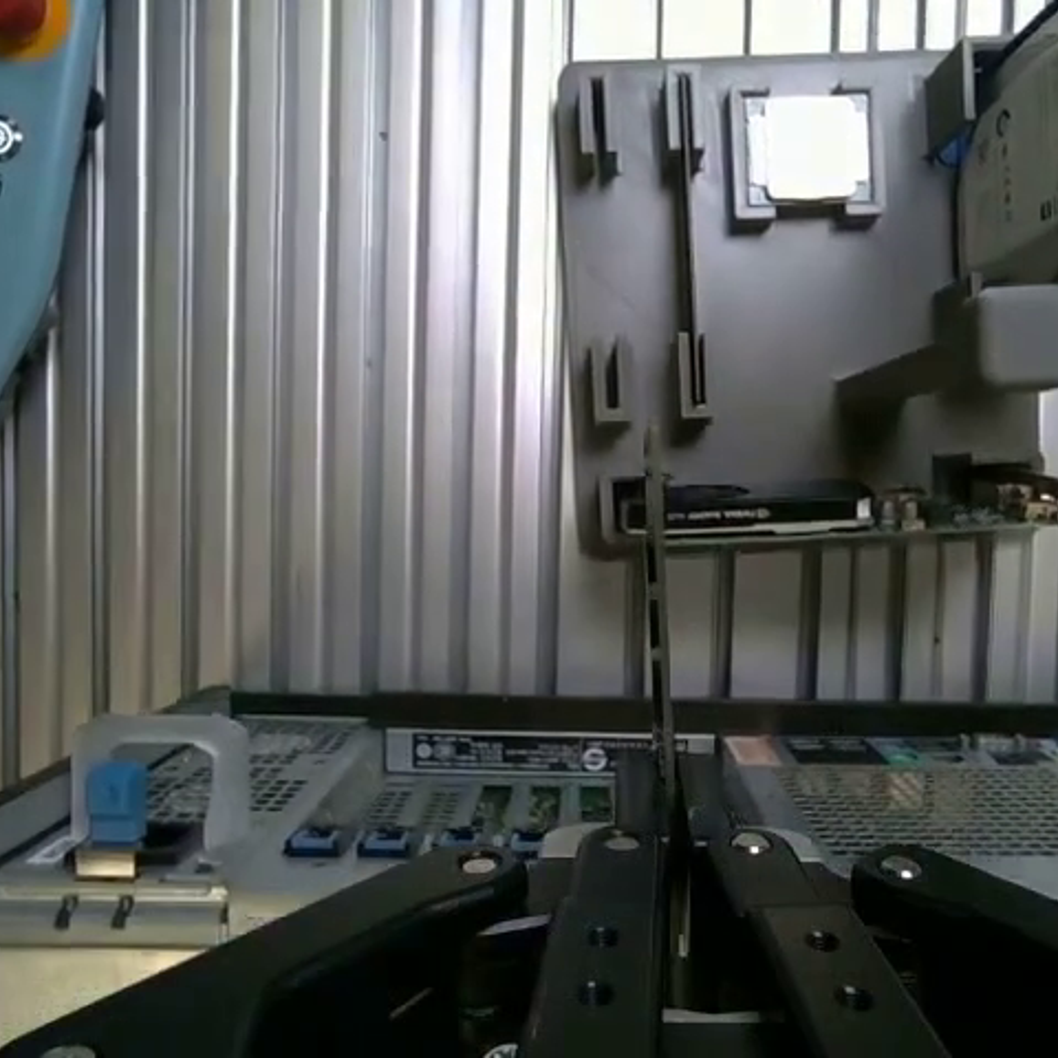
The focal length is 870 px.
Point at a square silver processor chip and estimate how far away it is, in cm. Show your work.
Pixel: (807, 142)
Edge pixels: (748, 152), (869, 147)
Apparent size = √((869 - 748)² + (152 - 147)²) = 121 px
Actual size ≈ 5.1 cm
Distance from the camera = focal length × actual size / apparent size = 870 × 5.1 / 121 = 36.7 cm
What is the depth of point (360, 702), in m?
0.38
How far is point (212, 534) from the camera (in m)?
0.38
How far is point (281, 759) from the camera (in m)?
0.33
